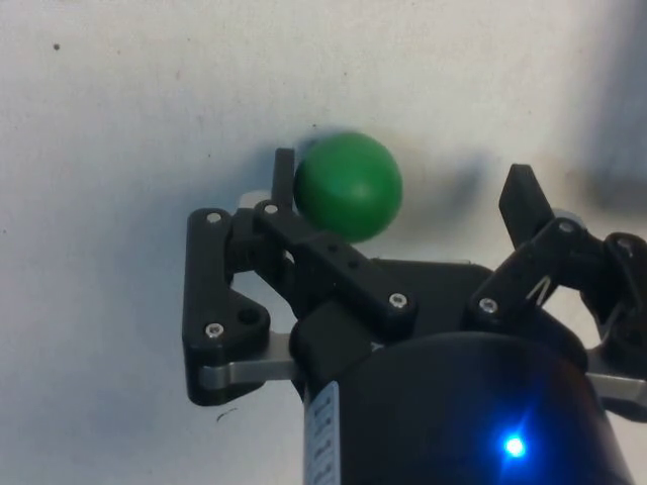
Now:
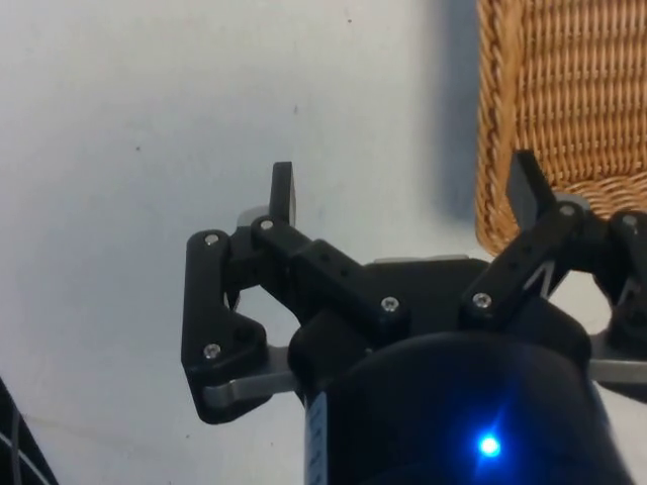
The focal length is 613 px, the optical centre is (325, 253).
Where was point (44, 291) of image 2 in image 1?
out of view
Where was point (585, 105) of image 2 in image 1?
out of view
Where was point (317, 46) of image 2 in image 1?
out of view
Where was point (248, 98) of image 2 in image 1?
out of view
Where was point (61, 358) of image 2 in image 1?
out of view
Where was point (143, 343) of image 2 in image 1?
[53, 391]
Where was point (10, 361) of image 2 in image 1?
out of view
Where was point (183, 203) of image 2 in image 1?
[132, 161]
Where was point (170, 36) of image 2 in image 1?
out of view
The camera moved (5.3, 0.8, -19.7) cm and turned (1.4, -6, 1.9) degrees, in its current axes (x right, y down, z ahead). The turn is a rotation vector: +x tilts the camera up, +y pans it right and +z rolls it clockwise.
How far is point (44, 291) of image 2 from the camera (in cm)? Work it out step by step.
In image 1: out of view, so can't triangulate
Depth by eye ≈ 50.5 cm
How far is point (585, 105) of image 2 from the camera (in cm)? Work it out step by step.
In image 1: out of view, so can't triangulate
Depth by eye ≈ 40.2 cm
